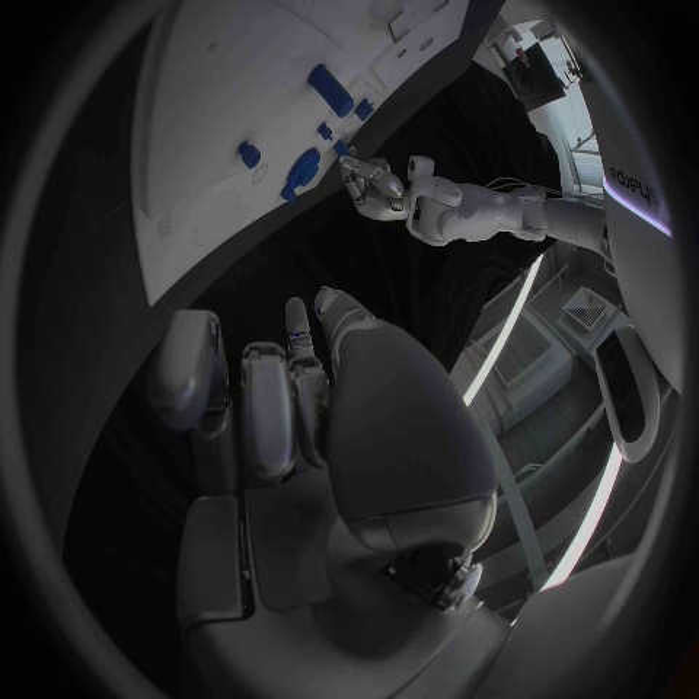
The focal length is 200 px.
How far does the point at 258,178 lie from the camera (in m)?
0.180

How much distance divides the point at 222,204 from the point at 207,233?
0.032 m

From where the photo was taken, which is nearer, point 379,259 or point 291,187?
point 291,187

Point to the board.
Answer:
(219,89)

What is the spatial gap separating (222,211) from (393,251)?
766mm

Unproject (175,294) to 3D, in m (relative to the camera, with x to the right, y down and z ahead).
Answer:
(-0.219, -0.056, 0.193)

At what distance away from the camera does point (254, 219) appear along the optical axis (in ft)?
0.826

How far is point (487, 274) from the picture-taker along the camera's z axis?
1046mm

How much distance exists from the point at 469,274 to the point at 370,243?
65.7 centimetres

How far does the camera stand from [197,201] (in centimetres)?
12.0

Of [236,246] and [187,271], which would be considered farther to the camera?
[236,246]

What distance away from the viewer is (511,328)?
53.74 inches

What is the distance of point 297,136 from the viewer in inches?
6.77

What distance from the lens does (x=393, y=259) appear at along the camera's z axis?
2.691 ft

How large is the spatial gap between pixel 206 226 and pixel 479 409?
7.999 feet

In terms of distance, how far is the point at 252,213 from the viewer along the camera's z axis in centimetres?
23.4

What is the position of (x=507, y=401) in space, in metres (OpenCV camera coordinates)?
(1.788, 0.457, 1.678)

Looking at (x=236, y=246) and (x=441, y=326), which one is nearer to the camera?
(x=236, y=246)
